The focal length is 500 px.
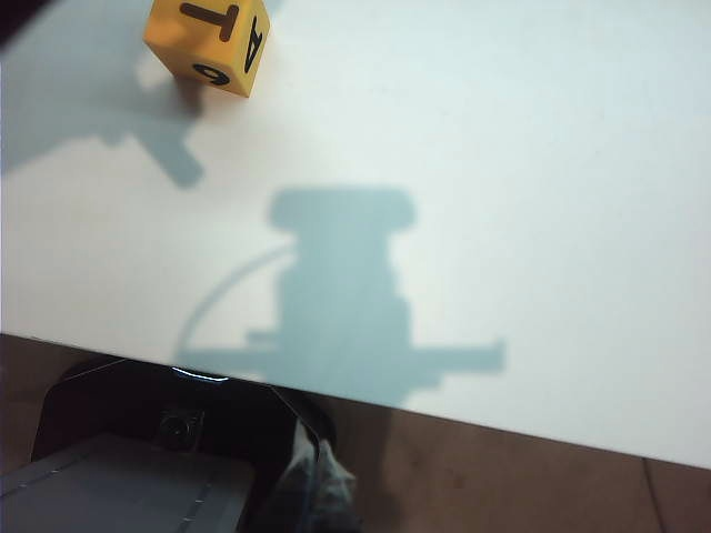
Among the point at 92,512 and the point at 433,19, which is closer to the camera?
the point at 433,19

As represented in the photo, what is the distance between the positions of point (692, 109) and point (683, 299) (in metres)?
0.12

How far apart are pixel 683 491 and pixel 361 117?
1.23 metres

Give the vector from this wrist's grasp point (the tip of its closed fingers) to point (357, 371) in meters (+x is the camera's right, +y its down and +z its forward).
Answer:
(0.006, 0.031, 0.228)

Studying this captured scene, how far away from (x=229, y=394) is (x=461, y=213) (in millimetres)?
760

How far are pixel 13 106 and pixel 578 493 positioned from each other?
4.004 feet

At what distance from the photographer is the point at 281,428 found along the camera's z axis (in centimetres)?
96.8

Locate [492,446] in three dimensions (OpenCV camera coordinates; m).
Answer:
(0.287, 0.400, 1.113)

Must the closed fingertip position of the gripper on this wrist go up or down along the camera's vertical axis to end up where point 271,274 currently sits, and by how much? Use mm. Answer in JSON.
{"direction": "up", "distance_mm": 31}

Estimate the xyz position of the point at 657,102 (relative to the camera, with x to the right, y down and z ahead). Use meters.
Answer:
(0.194, -0.107, 0.334)

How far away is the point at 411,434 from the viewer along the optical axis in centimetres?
111.0

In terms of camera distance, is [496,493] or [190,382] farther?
[496,493]

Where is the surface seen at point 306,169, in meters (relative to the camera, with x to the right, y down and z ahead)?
(-0.036, -0.062, 0.326)

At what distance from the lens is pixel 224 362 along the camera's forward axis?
0.32 meters

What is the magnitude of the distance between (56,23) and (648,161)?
0.39 meters

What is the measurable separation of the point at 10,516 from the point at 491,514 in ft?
3.01

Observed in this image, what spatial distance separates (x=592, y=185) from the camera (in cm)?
33.1

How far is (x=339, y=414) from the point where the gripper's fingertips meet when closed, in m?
1.05

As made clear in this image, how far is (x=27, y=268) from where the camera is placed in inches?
12.57

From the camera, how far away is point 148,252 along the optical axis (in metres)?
0.32

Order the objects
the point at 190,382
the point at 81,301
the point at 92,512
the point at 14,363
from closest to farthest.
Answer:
the point at 81,301
the point at 92,512
the point at 190,382
the point at 14,363

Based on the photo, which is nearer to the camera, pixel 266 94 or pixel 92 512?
pixel 266 94

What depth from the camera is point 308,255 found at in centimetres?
32.5

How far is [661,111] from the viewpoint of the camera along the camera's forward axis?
1.094ft

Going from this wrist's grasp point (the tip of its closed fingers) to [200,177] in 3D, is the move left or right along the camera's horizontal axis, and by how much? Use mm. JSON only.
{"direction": "left", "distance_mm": 94}

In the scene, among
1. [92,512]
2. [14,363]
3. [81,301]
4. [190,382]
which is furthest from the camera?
[14,363]

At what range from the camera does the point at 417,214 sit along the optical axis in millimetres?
328
